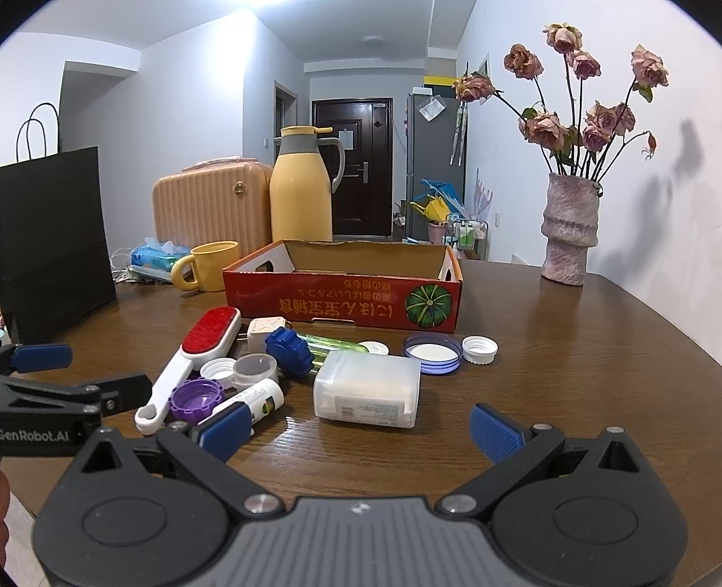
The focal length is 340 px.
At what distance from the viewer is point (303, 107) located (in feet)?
12.707

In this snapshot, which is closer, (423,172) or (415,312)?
(415,312)

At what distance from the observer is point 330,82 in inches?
152.26

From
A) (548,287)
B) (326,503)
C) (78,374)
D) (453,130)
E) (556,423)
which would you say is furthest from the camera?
(453,130)

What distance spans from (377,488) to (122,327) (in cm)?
47.2

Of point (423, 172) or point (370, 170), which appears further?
point (370, 170)

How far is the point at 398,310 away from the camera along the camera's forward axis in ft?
1.382

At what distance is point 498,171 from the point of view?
1782 mm

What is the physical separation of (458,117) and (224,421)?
3300 millimetres

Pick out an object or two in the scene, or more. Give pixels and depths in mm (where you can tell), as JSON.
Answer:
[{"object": "white spray bottle", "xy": [257, 398], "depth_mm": 263}, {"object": "blue cap", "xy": [289, 352], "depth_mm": 307}, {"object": "purple cap", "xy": [196, 400]}, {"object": "red cardboard box", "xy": [343, 300], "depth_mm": 427}, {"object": "translucent plastic case", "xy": [368, 389], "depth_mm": 258}, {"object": "red-and-white lint brush", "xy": [190, 361], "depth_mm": 322}]

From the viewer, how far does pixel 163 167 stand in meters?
2.595

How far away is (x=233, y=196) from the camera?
658 mm

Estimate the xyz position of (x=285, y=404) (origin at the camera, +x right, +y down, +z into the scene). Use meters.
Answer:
(-0.070, 0.071, 0.295)

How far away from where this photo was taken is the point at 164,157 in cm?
255.2

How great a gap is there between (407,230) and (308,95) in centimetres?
278.0

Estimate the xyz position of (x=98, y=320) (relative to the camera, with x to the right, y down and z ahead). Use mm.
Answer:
(-476, -10, 467)

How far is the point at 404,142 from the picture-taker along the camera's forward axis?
13.560 feet

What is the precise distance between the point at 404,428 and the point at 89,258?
0.645 metres
